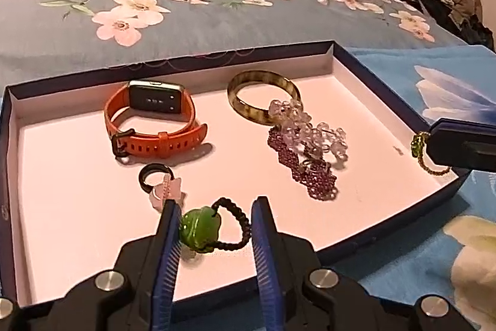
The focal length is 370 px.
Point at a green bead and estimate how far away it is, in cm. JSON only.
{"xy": [198, 225], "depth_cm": 11.5}
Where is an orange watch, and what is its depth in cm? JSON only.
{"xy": [142, 94], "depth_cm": 27.1}
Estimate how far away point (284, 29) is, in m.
0.585
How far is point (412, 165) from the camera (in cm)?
26.2
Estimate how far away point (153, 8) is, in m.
0.563
